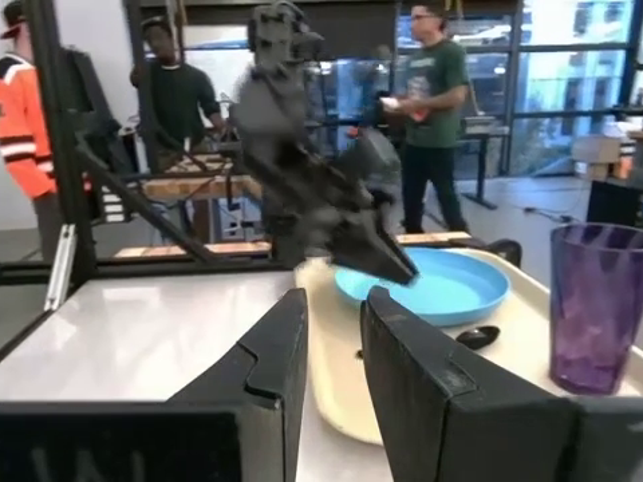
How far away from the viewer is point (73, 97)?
712 mm

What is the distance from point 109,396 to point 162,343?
114 mm

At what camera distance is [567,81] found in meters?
4.833

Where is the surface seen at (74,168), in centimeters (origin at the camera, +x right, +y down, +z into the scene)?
(-42.5, -12.5, 72.5)

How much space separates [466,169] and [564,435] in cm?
499.9

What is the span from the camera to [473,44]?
4.628 meters

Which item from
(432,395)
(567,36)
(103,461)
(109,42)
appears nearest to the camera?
(103,461)

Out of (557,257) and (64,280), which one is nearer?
(557,257)

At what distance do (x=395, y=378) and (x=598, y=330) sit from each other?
0.419m

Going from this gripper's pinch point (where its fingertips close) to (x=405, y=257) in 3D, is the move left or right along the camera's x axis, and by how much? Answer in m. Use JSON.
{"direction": "right", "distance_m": 0.075}

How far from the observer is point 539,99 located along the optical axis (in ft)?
15.958

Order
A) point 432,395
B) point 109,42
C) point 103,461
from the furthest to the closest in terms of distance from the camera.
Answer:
point 109,42 > point 432,395 > point 103,461

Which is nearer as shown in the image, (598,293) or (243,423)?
(243,423)

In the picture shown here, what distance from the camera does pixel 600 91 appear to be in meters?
4.894

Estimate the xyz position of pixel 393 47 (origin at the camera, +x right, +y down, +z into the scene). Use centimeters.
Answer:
(73.3, -199.6, 450.3)

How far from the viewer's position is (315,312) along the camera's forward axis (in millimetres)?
631

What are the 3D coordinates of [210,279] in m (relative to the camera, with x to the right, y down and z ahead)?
(-0.197, 0.067, 0.766)

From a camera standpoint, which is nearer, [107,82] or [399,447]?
[399,447]

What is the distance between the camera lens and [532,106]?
4.874 metres

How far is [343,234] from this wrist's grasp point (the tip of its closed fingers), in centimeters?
29.2

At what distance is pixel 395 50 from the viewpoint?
451.5 cm

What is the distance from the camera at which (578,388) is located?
45.3 centimetres

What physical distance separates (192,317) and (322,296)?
0.197 meters

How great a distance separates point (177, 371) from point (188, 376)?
0.018 m

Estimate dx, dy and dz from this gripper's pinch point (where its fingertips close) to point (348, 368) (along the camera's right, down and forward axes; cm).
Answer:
(2.5, 12.8, 38.9)

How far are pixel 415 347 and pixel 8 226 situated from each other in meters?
4.606

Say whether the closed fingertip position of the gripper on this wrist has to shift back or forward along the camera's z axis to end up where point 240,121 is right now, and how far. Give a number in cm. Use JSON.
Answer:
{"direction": "forward", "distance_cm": 24.5}
